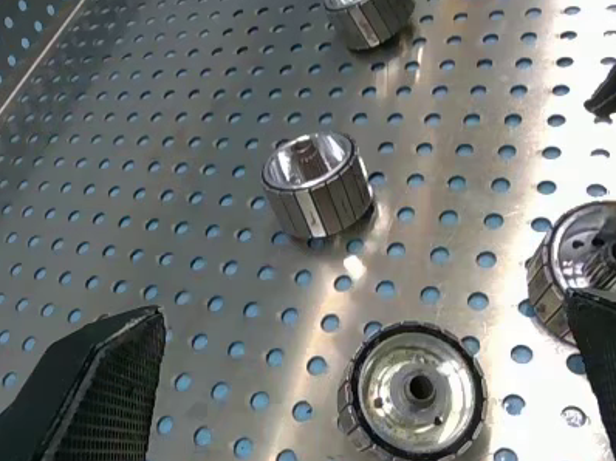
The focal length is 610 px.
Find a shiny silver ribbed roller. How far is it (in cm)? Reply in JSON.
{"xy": [314, 180], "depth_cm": 21.8}
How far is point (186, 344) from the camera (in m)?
0.22
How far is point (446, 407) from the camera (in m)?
0.17
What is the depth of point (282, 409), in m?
0.20
